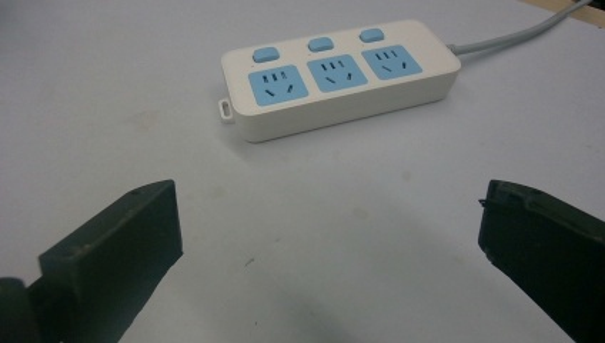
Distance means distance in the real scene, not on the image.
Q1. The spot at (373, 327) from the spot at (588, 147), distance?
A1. 0.199 m

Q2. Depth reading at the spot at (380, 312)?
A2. 0.154 m

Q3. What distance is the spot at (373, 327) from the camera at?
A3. 0.150 m

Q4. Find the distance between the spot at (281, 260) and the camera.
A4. 0.169 m

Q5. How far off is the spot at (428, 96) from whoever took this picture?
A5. 0.230 m

